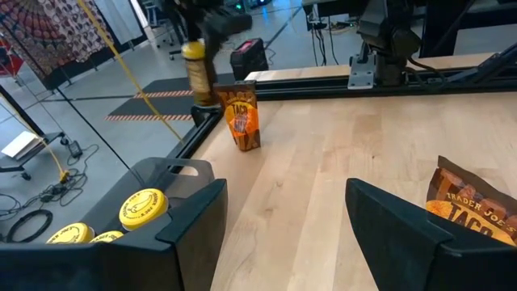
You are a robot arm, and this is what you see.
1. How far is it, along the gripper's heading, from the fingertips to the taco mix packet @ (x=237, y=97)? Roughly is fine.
14 in
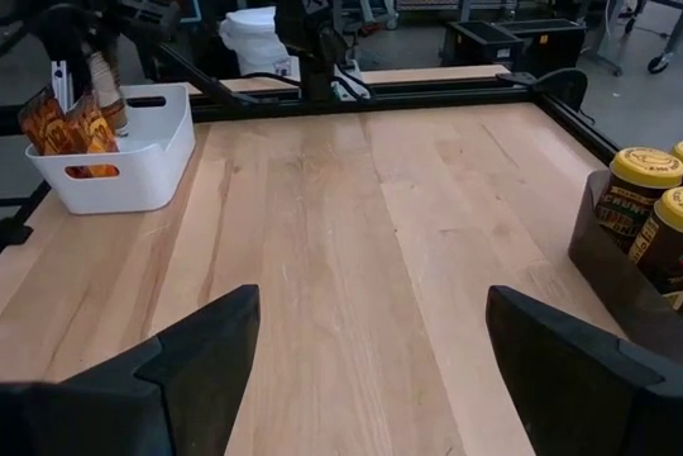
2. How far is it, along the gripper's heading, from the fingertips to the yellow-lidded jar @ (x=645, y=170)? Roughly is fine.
9 in
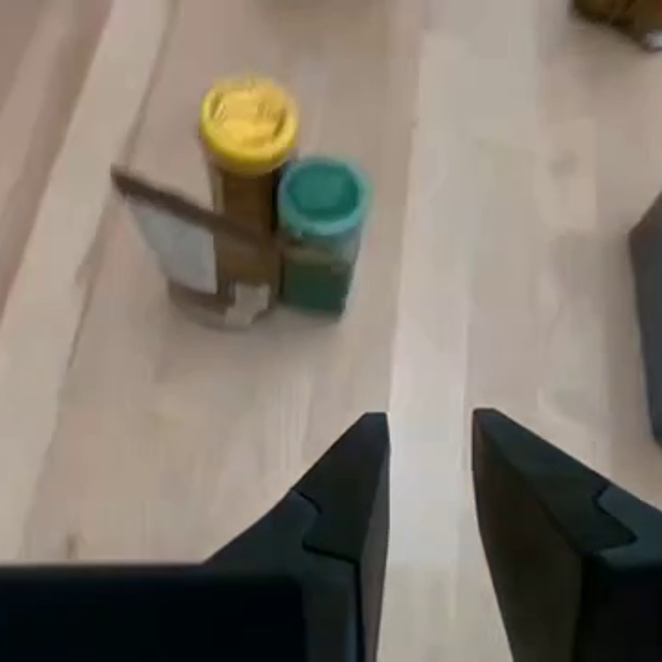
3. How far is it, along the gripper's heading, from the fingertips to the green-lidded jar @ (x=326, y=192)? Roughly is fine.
8 in
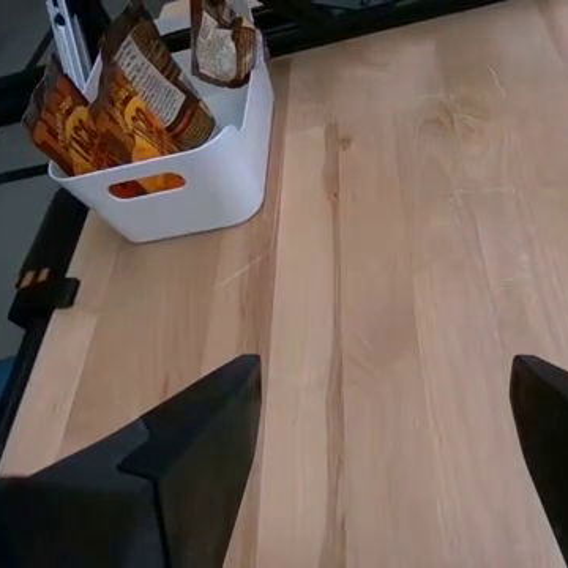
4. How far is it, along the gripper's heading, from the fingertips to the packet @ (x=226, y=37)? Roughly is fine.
12 in
